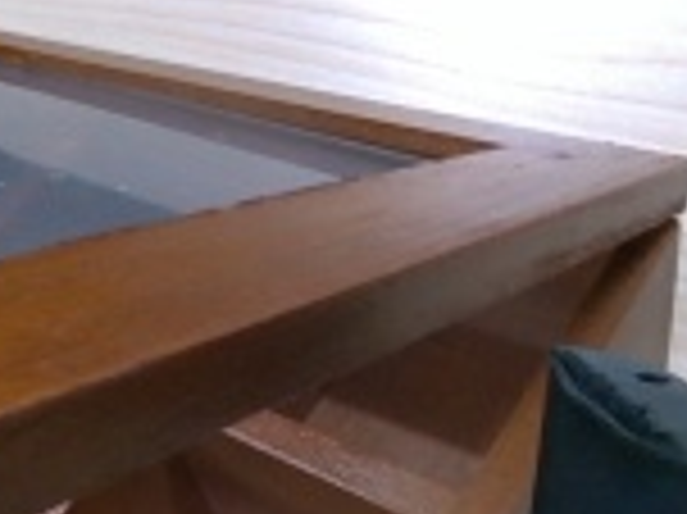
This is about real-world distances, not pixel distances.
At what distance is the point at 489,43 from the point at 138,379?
25.4 centimetres

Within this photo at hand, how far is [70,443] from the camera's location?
0.220 ft

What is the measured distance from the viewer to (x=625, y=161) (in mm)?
181

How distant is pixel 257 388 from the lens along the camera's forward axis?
8.5cm

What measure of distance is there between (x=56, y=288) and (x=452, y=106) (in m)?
0.221

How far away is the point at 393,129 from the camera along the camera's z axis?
208 mm

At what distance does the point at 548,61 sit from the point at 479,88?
0.020 m

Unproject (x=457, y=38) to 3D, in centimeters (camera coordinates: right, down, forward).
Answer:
(3.2, -6.5, 31.4)

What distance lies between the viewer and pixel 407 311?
104 mm

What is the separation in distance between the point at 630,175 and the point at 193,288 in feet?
0.338

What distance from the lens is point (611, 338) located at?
168 mm

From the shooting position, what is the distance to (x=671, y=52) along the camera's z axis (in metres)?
0.290

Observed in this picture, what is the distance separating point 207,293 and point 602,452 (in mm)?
41

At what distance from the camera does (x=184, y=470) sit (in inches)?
7.19

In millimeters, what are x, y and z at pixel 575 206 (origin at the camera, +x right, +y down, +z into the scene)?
(31, -7, 147)

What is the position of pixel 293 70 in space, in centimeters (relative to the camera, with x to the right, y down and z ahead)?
(-1.7, -5.8, 32.0)

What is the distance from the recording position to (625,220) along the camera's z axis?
16.8cm
